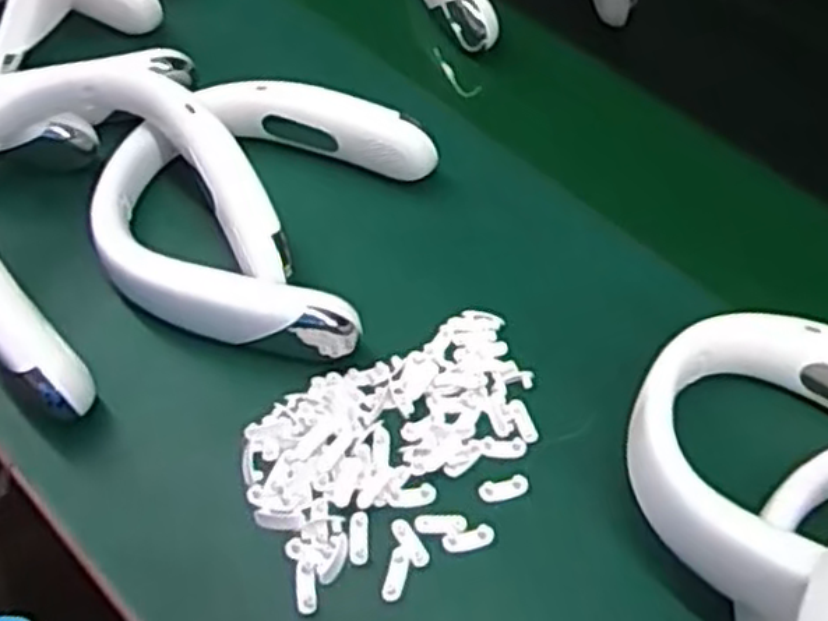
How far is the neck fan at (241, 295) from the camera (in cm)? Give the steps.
Opposite edges: (89, 210), (362, 331)
Real size ≈ 20.2 cm
Size in pixels = √((362 - 89)² + (331 - 210)²) = 299 px
Focal length ≈ 940 px
Distance from the camera = focal length · real size / size in pixels = 940 · 20.2 / 299 = 63.5 cm
